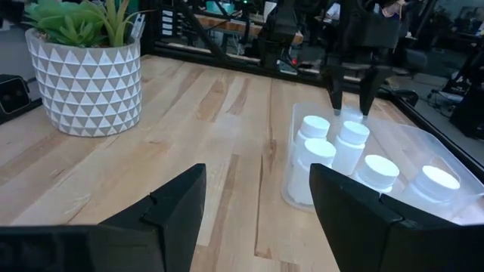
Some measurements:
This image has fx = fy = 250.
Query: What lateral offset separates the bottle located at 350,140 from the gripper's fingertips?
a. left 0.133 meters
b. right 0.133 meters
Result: b
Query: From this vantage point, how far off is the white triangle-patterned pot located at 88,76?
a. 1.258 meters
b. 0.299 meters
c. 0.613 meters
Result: b
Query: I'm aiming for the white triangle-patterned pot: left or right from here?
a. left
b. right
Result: a
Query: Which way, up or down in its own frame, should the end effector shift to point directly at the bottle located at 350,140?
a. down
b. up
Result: a
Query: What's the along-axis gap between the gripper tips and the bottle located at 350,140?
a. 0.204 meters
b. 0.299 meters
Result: a
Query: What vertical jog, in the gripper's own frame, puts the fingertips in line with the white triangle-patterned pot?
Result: up 0.017 meters
